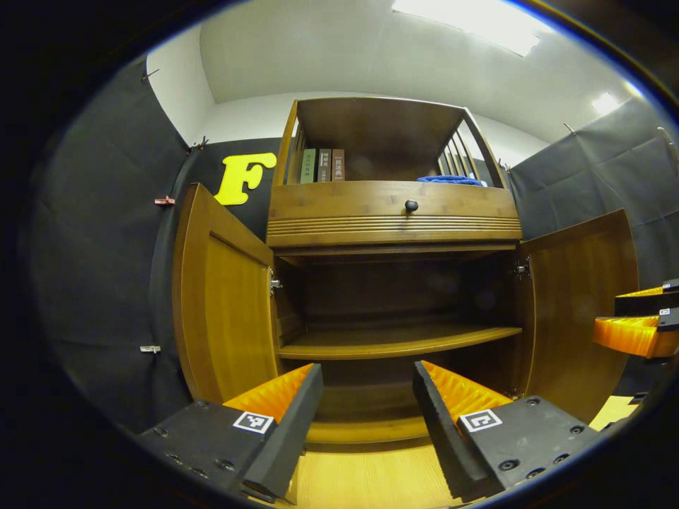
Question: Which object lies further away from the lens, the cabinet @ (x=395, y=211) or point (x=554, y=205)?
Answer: My answer is point (x=554, y=205).

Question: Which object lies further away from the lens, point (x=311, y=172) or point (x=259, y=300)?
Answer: My answer is point (x=311, y=172).

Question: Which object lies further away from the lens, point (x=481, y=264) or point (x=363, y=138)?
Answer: My answer is point (x=363, y=138).

